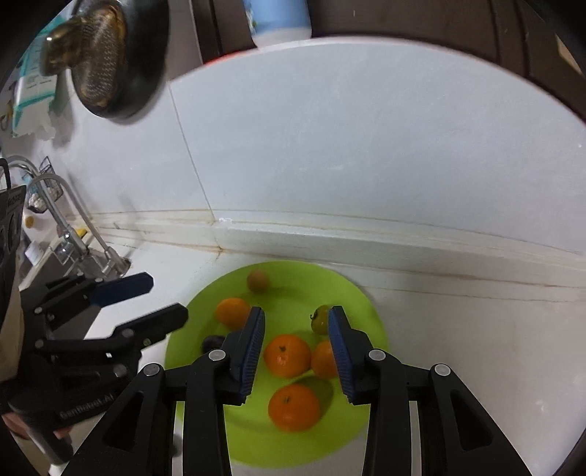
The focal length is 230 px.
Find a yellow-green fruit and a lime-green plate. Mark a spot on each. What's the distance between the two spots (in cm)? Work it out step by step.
Yellow-green fruit: pixel (320, 316), depth ≈ 19.6 cm
Lime-green plate: pixel (300, 288), depth ≈ 24.3 cm
Difference in the image plane ≈ 2.6 cm
Depth difference = 24.3 − 19.6 = 4.7 cm
Distance = √(difference in the image plane² + depth difference²) = √(2.6² + 4.7²) = 5.4 cm
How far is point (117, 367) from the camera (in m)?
0.070
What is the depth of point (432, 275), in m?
0.240
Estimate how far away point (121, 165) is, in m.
0.275
